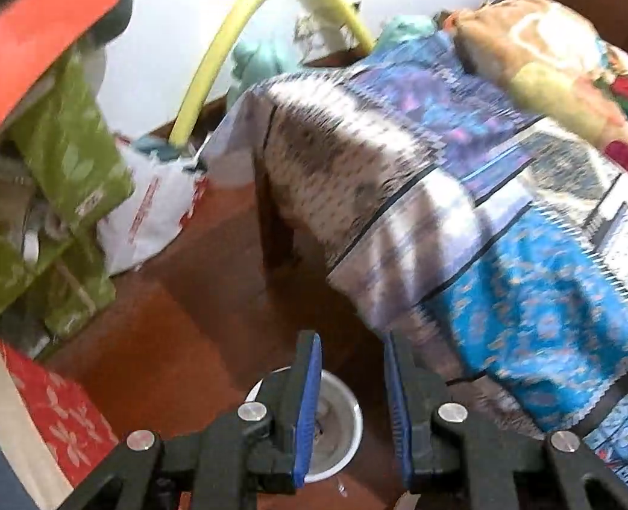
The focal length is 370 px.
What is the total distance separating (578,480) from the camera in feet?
0.16

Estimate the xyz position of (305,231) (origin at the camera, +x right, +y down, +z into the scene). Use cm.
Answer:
(-1.2, -3.6, 55.4)

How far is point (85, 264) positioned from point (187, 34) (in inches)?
26.58

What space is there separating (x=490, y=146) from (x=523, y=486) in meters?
0.49

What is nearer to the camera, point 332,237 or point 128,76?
point 332,237

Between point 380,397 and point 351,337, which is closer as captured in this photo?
point 380,397

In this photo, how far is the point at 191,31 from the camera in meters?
0.88

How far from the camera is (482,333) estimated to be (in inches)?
15.47

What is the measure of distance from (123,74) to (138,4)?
0.20m

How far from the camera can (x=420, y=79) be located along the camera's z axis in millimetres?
503

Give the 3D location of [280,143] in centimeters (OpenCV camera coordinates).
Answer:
(-4.9, -15.5, 50.1)

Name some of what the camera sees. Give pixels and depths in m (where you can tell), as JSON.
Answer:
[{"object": "orange box", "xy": [35, 36]}, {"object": "white plastic bag", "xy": [149, 217], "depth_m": 0.827}]

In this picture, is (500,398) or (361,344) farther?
(361,344)

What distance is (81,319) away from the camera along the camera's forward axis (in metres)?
0.75

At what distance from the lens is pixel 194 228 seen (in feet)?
3.13

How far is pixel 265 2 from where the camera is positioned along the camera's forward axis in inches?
37.33

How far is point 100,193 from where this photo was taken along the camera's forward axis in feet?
1.71

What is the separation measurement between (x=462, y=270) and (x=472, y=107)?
0.952ft
